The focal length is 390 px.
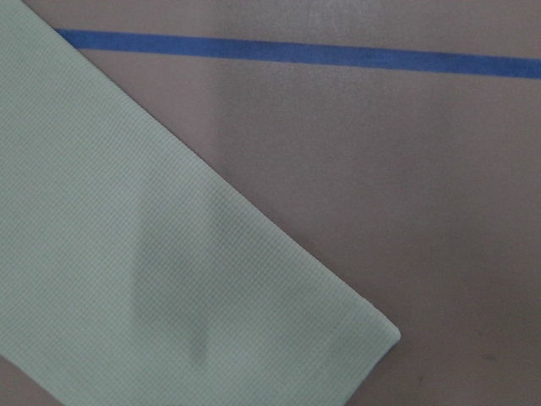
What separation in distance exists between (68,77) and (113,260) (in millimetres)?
97

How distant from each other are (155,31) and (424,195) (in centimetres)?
16.0

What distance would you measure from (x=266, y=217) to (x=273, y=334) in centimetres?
5.6

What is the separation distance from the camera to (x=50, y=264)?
0.635 ft

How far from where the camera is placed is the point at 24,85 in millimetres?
202

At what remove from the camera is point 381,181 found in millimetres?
190

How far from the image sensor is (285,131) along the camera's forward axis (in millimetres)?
195

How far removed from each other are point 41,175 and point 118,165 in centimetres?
4.0

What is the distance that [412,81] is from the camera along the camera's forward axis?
0.194 metres

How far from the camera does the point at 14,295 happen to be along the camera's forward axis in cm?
19.3

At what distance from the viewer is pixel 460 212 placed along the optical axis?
188 millimetres

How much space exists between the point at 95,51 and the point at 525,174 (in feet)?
0.734

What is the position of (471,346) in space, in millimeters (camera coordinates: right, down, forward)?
(93, 67, 182)

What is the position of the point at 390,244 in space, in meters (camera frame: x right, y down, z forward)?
(0.057, 0.020, 0.188)

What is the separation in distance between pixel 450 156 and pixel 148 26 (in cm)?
16.6

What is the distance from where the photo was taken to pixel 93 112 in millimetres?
199

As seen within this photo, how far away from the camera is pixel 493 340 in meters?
0.182

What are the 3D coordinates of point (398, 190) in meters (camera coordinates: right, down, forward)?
(0.062, -0.005, 0.190)
